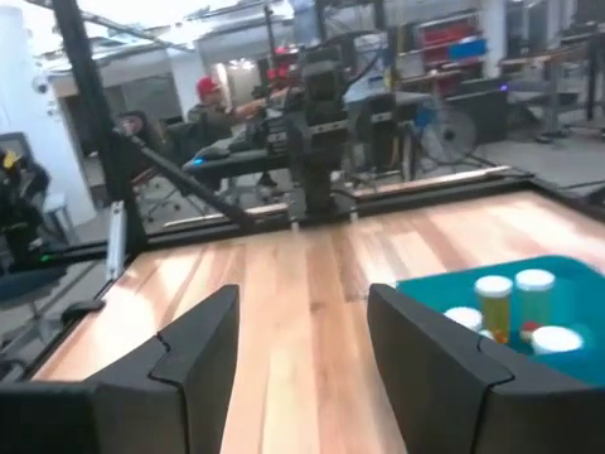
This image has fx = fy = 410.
> depth from camera for point column 507, row 64
Use centimetres.
437 cm
> Find the distance between point column 335, row 53 and the camera. Use centimetres.
62 cm
> what is distance of point column 427, row 48 to the camera
Use centimetres.
437 cm
> depth from camera for point column 524, row 320
Use centimetres.
37 cm
